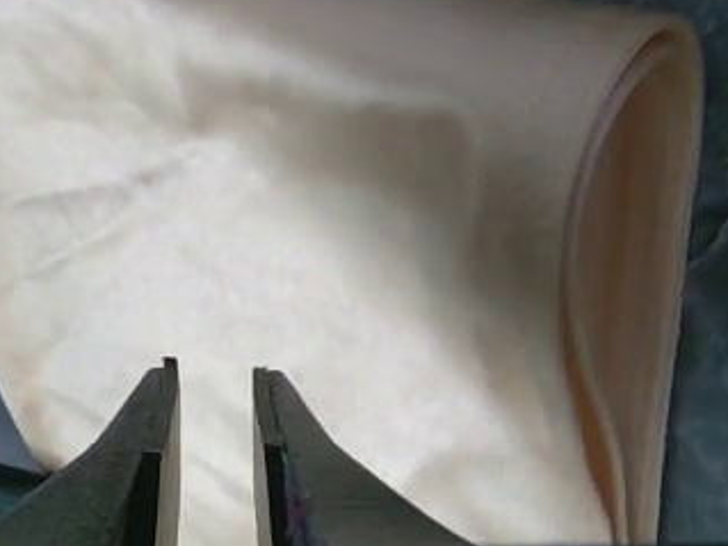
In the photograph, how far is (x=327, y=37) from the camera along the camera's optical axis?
13.2 cm

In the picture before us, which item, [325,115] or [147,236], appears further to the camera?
[147,236]

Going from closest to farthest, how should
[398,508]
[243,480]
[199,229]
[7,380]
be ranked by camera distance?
[398,508], [199,229], [243,480], [7,380]

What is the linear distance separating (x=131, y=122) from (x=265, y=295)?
0.043 m

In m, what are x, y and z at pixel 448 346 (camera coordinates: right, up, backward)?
(0.014, -0.012, -0.154)

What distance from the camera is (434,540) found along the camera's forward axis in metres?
0.081

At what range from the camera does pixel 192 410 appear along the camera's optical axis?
22.7 cm

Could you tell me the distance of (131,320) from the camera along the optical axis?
21.5cm

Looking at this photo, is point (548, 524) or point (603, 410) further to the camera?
point (548, 524)

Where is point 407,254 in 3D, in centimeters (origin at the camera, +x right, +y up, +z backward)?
(0.7, 0.3, -14.8)

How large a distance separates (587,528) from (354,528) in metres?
0.077

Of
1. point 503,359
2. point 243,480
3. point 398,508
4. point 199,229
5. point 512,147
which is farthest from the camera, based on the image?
point 243,480

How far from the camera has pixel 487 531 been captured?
0.558 ft

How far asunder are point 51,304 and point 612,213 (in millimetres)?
164

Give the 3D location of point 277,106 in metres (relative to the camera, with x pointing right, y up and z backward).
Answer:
(-0.014, 0.027, -0.144)

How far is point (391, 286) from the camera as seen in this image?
155mm

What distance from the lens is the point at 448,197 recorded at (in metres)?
0.135

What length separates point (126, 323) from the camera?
0.713 feet

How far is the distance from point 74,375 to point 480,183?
168mm

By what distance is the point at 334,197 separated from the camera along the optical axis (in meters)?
0.151

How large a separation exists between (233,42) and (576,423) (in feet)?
0.258

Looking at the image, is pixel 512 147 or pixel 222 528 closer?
pixel 512 147

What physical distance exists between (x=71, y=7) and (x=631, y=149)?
0.103 metres
